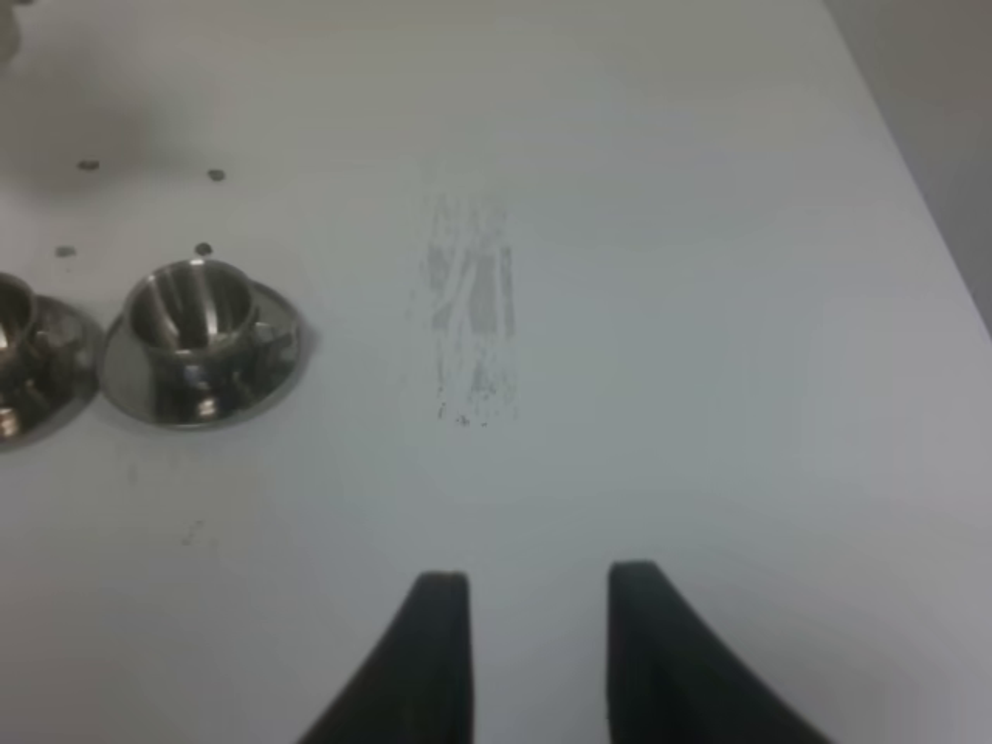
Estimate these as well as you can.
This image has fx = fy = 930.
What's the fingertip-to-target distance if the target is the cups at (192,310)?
0.356 metres
